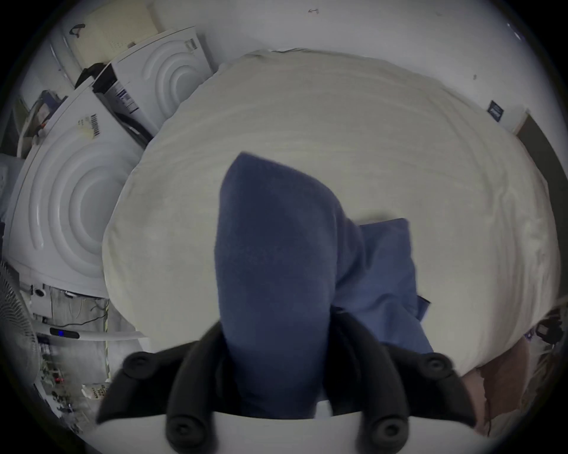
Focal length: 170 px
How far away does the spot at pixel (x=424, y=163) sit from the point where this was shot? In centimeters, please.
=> About 21cm
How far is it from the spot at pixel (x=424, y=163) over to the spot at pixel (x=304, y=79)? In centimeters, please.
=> About 37cm
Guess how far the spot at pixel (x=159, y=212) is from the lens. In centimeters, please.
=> About 25cm
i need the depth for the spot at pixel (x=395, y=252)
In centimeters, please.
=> About 17cm
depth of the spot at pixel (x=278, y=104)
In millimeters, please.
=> About 303mm
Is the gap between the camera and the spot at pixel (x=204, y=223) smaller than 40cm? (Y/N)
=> Y
